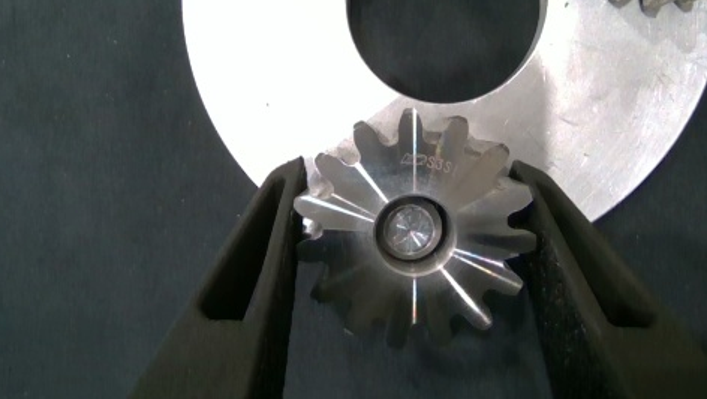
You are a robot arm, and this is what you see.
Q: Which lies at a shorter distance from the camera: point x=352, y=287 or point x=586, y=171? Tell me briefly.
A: Going with point x=352, y=287.
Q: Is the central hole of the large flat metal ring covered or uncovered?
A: The central hole of the ring is uncovered.
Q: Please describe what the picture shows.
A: The picture shows a toothed metal gear between two black gripper fingers, above a dark surface on which a large flat metal ring lies.
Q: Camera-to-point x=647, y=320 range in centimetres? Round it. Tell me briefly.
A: Roughly 8cm.
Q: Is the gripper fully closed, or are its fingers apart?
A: The gripper's fingers are apart, with an object between them.
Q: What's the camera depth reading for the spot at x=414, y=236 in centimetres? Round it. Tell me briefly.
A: Roughly 10cm from the viewpoint.
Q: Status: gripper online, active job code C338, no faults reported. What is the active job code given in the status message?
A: The active job code is C338.
